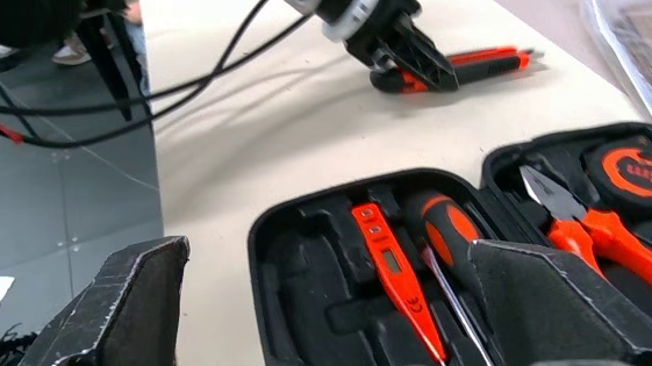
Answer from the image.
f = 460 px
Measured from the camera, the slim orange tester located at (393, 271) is 0.244 m away.
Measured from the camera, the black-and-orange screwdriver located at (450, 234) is 0.252 m away.
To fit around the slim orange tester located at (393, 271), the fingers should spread 0.018 m.
